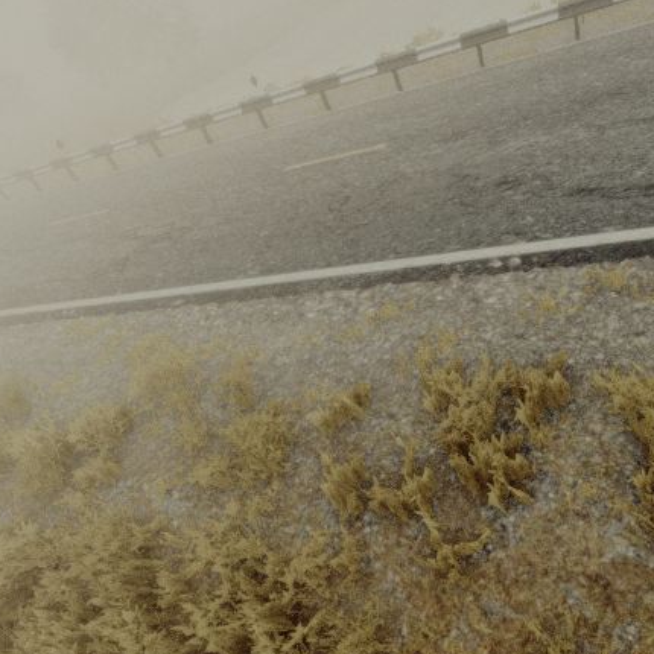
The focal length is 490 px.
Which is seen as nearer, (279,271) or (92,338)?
(279,271)

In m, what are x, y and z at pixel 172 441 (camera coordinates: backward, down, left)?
(-4.98, 1.13, 1.47)

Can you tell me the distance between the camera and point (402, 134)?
29.0 ft

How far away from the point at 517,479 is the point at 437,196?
4.35 meters

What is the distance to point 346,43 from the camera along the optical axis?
24.0 metres

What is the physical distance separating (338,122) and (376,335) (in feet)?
25.0

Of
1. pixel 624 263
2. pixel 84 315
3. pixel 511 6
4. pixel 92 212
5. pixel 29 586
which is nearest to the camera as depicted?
pixel 624 263

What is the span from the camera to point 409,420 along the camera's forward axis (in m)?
4.18

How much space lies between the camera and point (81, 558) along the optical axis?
4.23m

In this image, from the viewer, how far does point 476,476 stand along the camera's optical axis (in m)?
3.32

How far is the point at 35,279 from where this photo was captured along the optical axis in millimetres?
10776

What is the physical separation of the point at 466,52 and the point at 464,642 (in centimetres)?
1379

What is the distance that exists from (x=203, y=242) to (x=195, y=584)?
19.5 feet

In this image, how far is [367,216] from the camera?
275 inches

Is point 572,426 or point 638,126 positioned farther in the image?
point 638,126

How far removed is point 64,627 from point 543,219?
5795mm

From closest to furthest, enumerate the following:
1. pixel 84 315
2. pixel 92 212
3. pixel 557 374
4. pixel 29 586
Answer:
pixel 557 374
pixel 29 586
pixel 84 315
pixel 92 212

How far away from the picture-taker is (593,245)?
4657 millimetres

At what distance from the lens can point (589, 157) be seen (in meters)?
5.76

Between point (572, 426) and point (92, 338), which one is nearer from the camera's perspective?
point (572, 426)

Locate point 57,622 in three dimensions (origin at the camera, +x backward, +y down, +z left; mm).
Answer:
(-3911, 2219, 1985)
